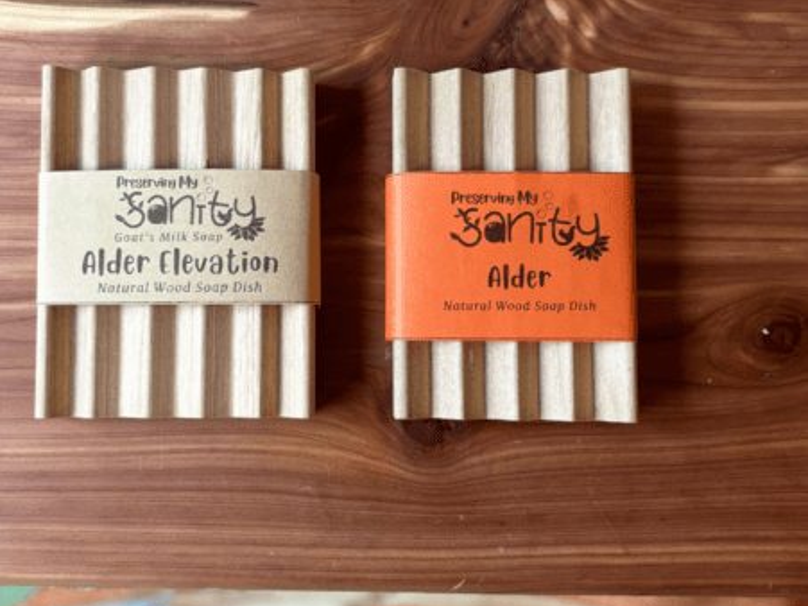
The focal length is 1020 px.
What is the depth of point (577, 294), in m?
0.30
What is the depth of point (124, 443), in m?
0.32
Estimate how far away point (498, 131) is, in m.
0.31
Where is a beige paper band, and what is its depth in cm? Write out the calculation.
Position in the image: (178, 237)
Edge pixels: (42, 237), (318, 237)
Size in the image = 318 - 42 = 276 px
True size ≈ 8.2 cm
Distance from the camera = focal length × true size / size in the image = 1020 × 8.2 / 276 = 30.3 cm
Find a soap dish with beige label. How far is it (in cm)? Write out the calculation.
Position in the image: (176, 242)
Edge pixels: (172, 415), (180, 70)
Size in the image = √((180 - 172)² + (415 - 70)²) = 345 px
True size ≈ 10.3 cm
Distance from the camera = focal length × true size / size in the image = 1020 × 10.3 / 345 = 30.5 cm
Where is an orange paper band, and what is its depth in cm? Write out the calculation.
Position in the image: (509, 257)
Edge pixels: (386, 255), (633, 259)
Size in the image = √((633 - 386)² + (259 - 255)²) = 247 px
True size ≈ 7.4 cm
Distance from the camera = focal length × true size / size in the image = 1020 × 7.4 / 247 = 30.6 cm
